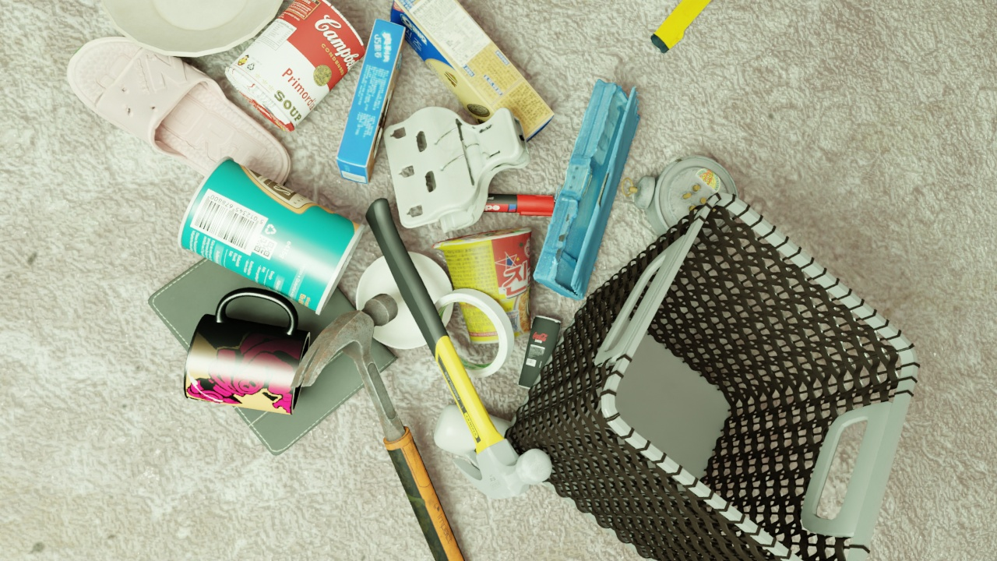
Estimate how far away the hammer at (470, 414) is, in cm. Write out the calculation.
Edges: (368, 207), (542, 483)
Actual size parallel to the image plane ≈ 32.1 cm
Apparent size = √((542 - 368)² + (483 - 207)²) = 326 px
Focal length ≈ 710 px
Distance from the camera = focal length × actual size / apparent size = 710 × 32.1 / 326 = 69.9 cm
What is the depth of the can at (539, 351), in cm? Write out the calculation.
Edges: (547, 316), (531, 387)
Actual size parallel to the image plane ≈ 8.0 cm
Apparent size = √((547 - 531)² + (387 - 316)²) = 73 px
Distance from the camera = focal length × actual size / apparent size = 710 × 8.0 / 73 = 77.8 cm
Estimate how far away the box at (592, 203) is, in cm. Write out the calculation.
Edges: (620, 86), (556, 292)
Actual size parallel to the image plane ≈ 23.6 cm
Apparent size = √((620 - 556)² + (292 - 86)²) = 216 px
Distance from the camera = focal length × actual size / apparent size = 710 × 23.6 / 216 = 77.6 cm
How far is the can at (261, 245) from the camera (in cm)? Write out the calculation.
Edges: (191, 199), (342, 273)
Actual size parallel to the image plane ≈ 16.4 cm
Apparent size = √((342 - 191)² + (273 - 199)²) = 168 px
Distance from the camera = focal length × actual size / apparent size = 710 × 16.4 / 168 = 69.3 cm
